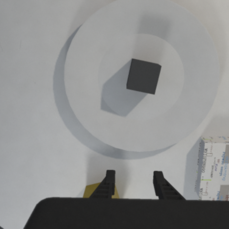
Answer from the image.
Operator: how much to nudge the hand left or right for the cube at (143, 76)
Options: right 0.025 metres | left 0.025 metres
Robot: right 0.025 metres
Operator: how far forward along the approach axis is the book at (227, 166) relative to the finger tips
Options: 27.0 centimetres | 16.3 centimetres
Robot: 27.0 centimetres
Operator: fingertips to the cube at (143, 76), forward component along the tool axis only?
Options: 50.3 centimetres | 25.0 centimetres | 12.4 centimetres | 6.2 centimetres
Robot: 25.0 centimetres
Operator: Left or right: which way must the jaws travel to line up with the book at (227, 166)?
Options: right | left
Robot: right
